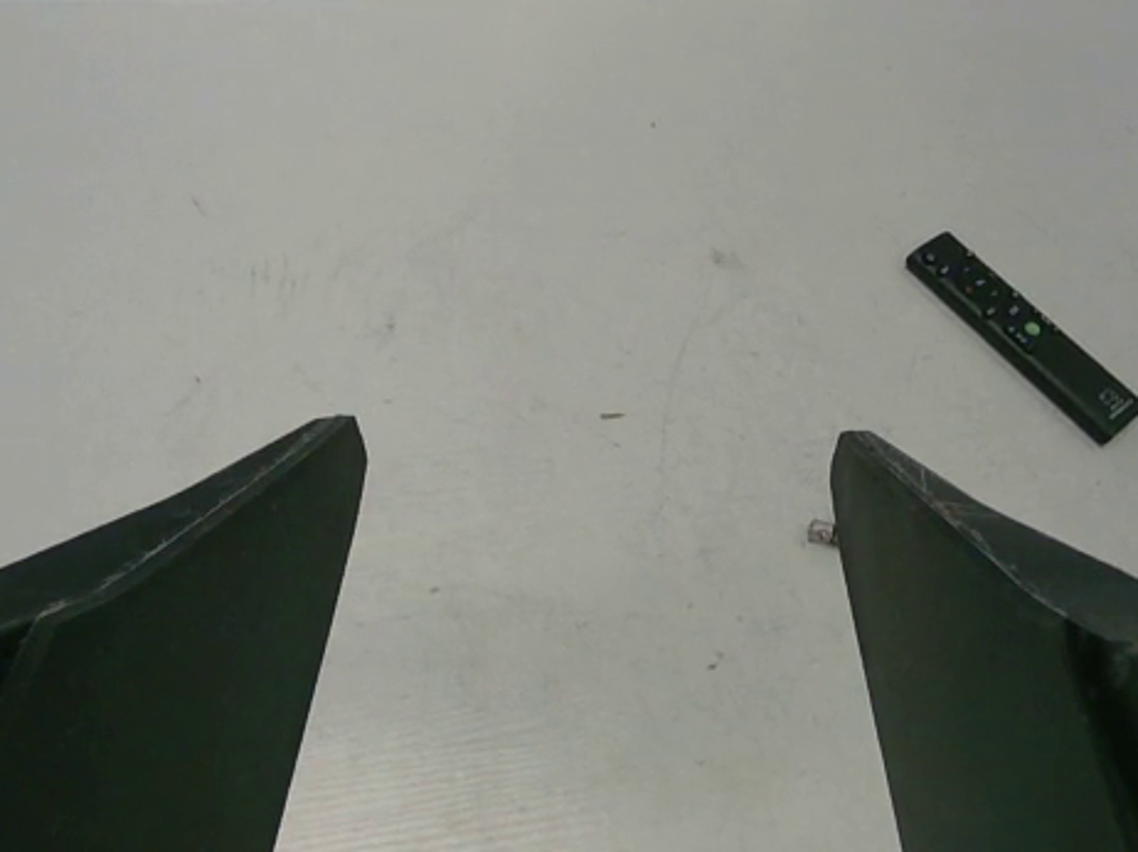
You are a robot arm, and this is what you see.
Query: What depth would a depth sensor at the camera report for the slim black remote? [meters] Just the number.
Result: 0.568
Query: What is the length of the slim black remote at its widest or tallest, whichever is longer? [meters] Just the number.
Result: 0.147
